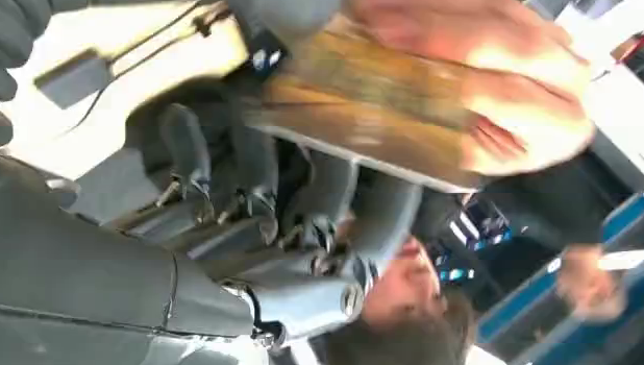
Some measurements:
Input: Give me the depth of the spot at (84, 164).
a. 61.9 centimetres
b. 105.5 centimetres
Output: a
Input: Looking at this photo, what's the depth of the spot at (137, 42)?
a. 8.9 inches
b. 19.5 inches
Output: b
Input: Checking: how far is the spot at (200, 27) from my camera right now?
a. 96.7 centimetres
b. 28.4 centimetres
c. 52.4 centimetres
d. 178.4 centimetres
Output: c
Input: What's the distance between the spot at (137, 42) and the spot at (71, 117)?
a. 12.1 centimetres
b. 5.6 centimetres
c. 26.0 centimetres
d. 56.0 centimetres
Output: a
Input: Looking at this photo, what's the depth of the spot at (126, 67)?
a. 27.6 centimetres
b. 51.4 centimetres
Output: b
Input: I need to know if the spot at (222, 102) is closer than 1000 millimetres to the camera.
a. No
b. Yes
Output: b
